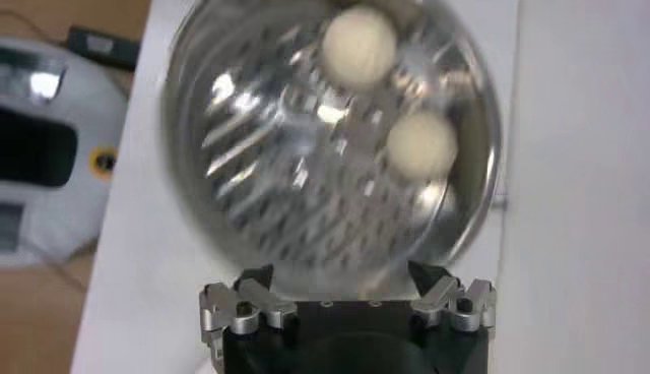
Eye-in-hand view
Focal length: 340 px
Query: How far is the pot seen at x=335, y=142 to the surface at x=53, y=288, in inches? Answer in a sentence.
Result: The real-world distance between the pot seen at x=335, y=142 and the surface at x=53, y=288 is approximately 47.0 in.
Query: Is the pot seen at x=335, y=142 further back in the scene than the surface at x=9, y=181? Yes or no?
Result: no
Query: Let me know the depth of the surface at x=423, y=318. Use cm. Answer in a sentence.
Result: The distance between the lens and the surface at x=423, y=318 is 15.2 cm.
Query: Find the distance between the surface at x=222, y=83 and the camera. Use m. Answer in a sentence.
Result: The surface at x=222, y=83 appears at a camera distance of 0.324 m.
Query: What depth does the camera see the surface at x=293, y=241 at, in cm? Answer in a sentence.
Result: The camera is separated from the surface at x=293, y=241 by 32.4 cm.
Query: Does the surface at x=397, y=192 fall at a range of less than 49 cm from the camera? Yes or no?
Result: yes
